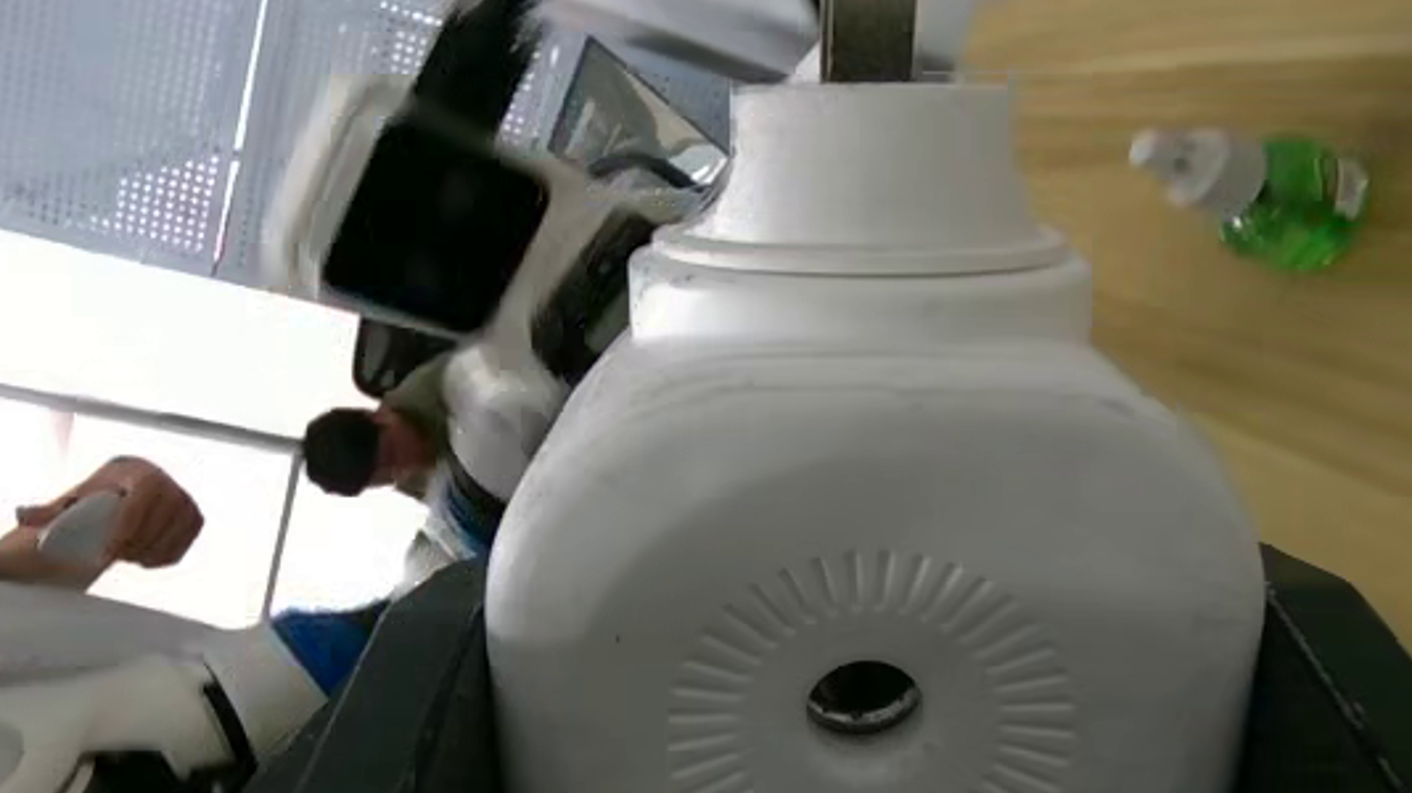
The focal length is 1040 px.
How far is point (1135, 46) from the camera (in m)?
0.50
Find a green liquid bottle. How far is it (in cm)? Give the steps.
Position in the image: (1286, 196)
Endpoints: (1133, 150), (1357, 224)
Apparent span = √((1357 - 1133)² + (224 - 150)²) = 236 px
Actual span ≈ 8.2 cm
Distance = focal length × actual span / apparent span = 1040 × 8.2 / 236 = 36.1 cm
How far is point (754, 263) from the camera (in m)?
0.07
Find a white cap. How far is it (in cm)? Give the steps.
Position in the image: (1209, 170)
Endpoints: (1133, 146), (1262, 187)
Apparent span = √((1262 - 1133)² + (187 - 146)²) = 135 px
Actual span ≈ 4.5 cm
Distance = focal length × actual span / apparent span = 1040 × 4.5 / 135 = 34.7 cm
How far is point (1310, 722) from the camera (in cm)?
6.9
